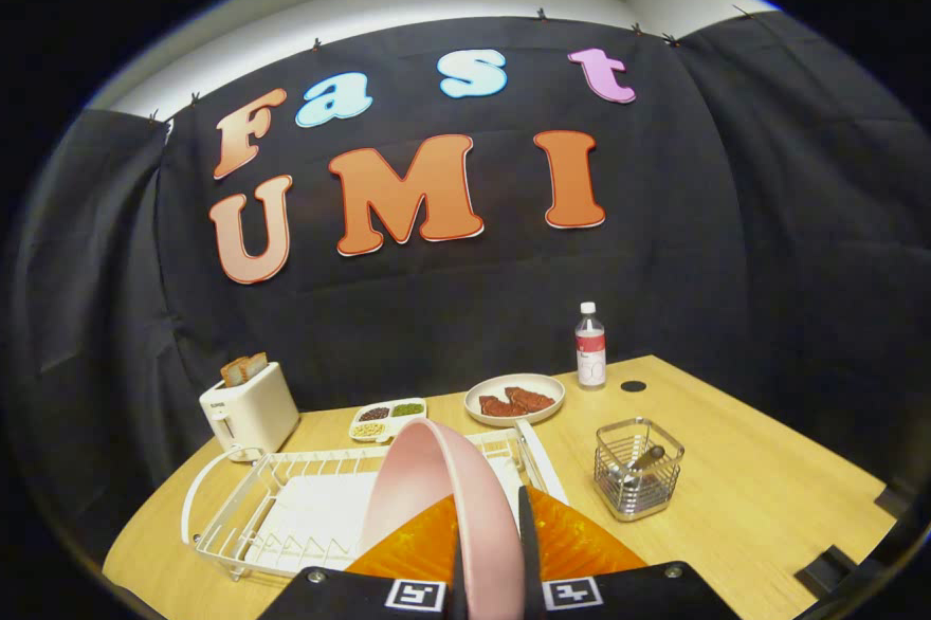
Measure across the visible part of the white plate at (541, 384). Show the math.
True size ≈ 19.8 cm
Edge pixels: (465, 407), (564, 393)
Size in pixels = sqrt((564 - 465)^2 + (407 - 393)^2) = 100 px
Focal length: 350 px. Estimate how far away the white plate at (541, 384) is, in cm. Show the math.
Distance from the camera = focal length * true size / size in pixels = 350 * 19.8 / 100 = 69.3 cm
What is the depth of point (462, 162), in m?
0.721
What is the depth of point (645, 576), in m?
0.061
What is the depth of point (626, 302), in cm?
85.0
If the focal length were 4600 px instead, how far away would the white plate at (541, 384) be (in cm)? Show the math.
Distance from the camera = focal length * true size / size in pixels = 4600 * 19.8 / 100 = 910.8 cm
